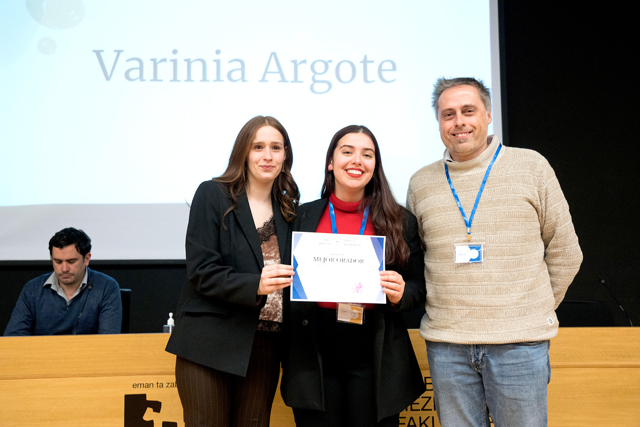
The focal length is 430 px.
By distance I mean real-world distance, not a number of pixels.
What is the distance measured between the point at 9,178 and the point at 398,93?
2958mm

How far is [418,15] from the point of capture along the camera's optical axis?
3.34 metres

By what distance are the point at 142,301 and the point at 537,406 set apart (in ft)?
10.2

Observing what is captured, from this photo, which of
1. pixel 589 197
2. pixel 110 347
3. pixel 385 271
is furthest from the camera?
pixel 589 197

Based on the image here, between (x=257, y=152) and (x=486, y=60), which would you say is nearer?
(x=257, y=152)

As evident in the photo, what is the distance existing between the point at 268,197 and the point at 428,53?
2.33m

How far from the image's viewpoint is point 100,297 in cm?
262

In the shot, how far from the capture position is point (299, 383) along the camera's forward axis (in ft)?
4.61

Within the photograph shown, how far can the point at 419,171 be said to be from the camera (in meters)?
1.73

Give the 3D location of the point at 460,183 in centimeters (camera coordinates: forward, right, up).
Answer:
(154, 50, 11)

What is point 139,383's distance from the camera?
194 centimetres

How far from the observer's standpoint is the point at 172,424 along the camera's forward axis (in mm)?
1919

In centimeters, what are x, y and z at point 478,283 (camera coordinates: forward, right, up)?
(142, 52, -23)

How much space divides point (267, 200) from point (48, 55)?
105 inches

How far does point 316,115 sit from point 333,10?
2.66ft

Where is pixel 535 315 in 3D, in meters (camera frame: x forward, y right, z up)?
(1.40, 0.70, -0.33)

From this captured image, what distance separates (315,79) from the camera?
3289mm

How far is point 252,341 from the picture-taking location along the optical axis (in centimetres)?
138

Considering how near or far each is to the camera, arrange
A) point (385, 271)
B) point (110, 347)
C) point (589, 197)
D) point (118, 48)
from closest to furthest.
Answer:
point (385, 271) → point (110, 347) → point (118, 48) → point (589, 197)

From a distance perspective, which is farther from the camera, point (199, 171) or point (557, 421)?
point (199, 171)

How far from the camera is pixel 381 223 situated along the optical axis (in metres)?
1.51

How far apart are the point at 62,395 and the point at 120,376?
0.26m

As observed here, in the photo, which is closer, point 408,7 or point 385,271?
point 385,271
